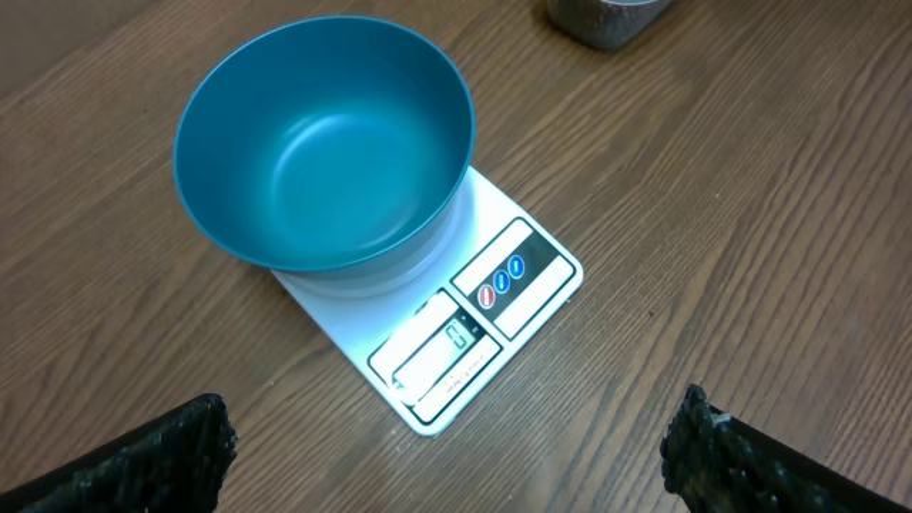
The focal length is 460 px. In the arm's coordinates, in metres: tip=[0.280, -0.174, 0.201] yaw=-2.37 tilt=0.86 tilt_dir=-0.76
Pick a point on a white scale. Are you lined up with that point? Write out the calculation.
White scale: pixel (432, 319)
Spot straight below the gripper: (470, 445)
Offset right in the picture ≈ -0.023 m
Offset up in the picture ≈ 0.074 m
Picture right, in the arm's axes = (cos(yaw), sin(yaw)) = (cos(-2.37), sin(-2.37)) = (-0.717, -0.697)
Picture up, in the arm's axes = (-sin(yaw), cos(yaw)) = (0.697, -0.717)
Move = offset right · picture right + offset up · picture up = -0.023 · (-0.717, -0.697) + 0.074 · (0.697, -0.717) = (0.068, -0.037) m
Goal = tip + move = (0.280, -0.174) + (0.068, -0.037) = (0.348, -0.211) m
Distance to move = √(0.068² + (-0.037)²) = 0.077 m
Lined up (within 0.02 m)? 0.077 ≥ 0.02, so no
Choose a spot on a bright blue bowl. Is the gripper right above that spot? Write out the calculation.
Bright blue bowl: pixel (324, 143)
Spot straight below the gripper: (470, 445)
Offset right in the picture ≈ -0.101 m
Offset up in the picture ≈ 0.194 m
Picture right, in the arm's axes = (cos(yaw), sin(yaw)) = (cos(-2.37), sin(-2.37)) = (-0.717, -0.697)
Picture up, in the arm's axes = (-sin(yaw), cos(yaw)) = (0.697, -0.717)
Move = offset right · picture right + offset up · picture up = -0.101 · (-0.717, -0.697) + 0.194 · (0.697, -0.717) = (0.208, -0.069) m
Goal = tip + move = (0.280, -0.174) + (0.208, -0.069) = (0.488, -0.243) m
Distance to move = √(0.208² + (-0.069)²) = 0.219 m
Lined up (within 0.02 m)? 0.219 ≥ 0.02, so no
